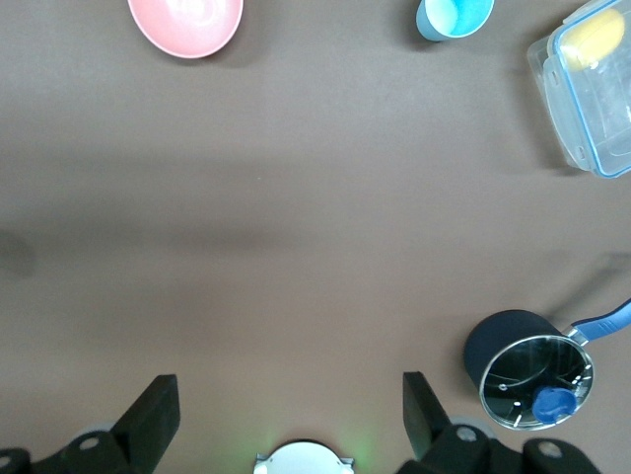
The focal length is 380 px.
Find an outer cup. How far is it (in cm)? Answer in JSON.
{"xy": [444, 20], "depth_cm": 49.2}
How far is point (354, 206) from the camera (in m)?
0.57
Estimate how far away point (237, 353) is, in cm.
65.1
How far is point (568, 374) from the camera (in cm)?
59.7
